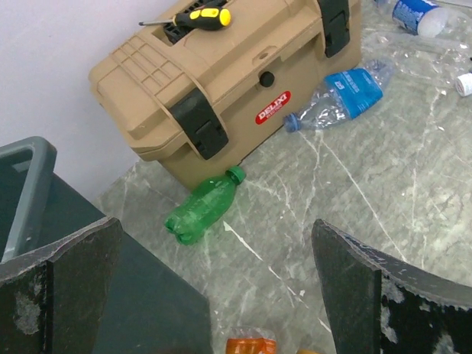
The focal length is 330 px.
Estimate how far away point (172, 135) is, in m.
0.444
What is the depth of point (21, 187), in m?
0.274
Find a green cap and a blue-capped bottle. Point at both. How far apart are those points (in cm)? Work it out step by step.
Green cap: pixel (235, 172), depth ≈ 56.7 cm
Blue-capped bottle: pixel (350, 89), depth ≈ 56.1 cm
Difference in the image plane ≈ 24.1 cm
Depth difference = 56.7 - 56.1 = 0.6 cm
Distance = √(difference in the image plane² + depth difference²) = √(24.1² + 0.6²) = 24.1 cm
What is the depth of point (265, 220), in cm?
53.0
